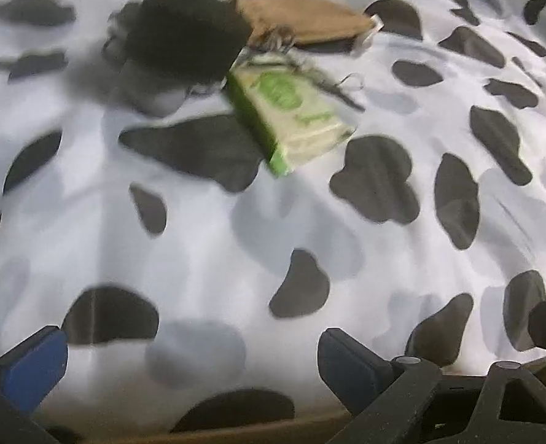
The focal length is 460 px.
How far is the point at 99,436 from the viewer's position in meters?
0.198

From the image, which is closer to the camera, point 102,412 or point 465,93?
point 102,412

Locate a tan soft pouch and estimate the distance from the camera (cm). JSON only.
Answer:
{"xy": [304, 16], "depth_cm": 39.7}

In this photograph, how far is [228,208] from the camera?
0.256 metres

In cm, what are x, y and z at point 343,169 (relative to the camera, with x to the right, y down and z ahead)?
(4.8, -3.5, 30.3)

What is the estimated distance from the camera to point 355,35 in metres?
0.402

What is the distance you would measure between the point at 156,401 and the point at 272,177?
148 millimetres

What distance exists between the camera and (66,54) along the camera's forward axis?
0.315 metres

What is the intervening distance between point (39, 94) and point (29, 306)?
0.528 ft

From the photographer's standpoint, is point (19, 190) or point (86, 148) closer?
point (19, 190)

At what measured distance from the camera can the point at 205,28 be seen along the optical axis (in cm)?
25.5

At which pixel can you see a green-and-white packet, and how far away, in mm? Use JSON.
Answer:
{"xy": [291, 115], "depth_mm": 298}

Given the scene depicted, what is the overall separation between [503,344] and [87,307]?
0.914 feet

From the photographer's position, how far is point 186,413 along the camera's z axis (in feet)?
0.698

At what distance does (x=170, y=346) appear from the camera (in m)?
0.215

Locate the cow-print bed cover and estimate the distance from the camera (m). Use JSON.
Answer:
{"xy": [11, 201], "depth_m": 0.212}

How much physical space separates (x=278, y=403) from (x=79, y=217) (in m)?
0.143

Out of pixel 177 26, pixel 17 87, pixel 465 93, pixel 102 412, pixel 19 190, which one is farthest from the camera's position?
pixel 465 93

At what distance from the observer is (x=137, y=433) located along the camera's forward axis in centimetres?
20.4

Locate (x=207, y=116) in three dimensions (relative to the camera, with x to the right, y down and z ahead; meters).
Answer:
(-0.044, -0.073, 0.307)
